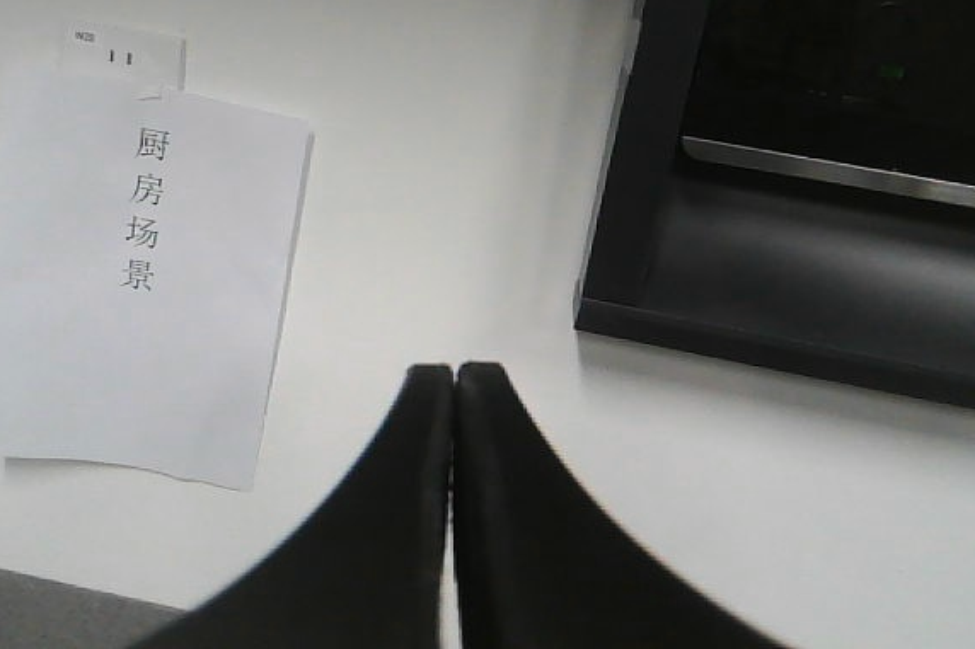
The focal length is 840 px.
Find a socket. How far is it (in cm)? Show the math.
Location: (108, 51)
Edge pixels: (62, 43), (184, 65)
Apparent size = √((184 − 62)² + (65 − 43)²) = 124 px
Real size ≈ 8.6 cm
Depth = focal length × real size / apparent size = 840 × 8.6 / 124 = 58.3 cm
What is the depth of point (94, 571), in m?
0.665
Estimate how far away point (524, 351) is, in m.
0.597
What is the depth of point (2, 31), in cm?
58.8
